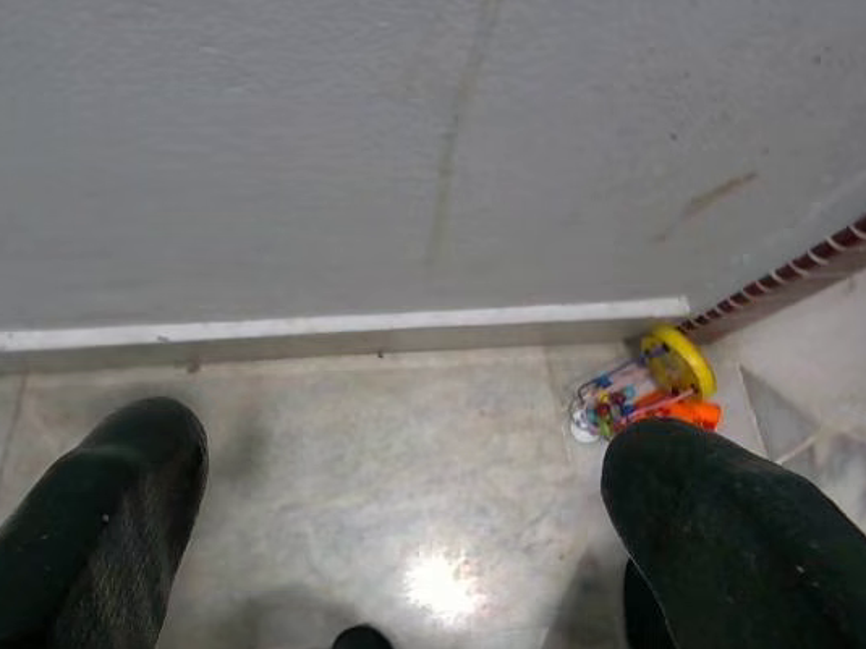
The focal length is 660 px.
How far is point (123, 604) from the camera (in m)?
0.07
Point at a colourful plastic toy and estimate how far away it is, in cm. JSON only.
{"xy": [669, 382], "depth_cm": 68.9}
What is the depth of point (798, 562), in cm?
6.4
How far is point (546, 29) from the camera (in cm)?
28.1
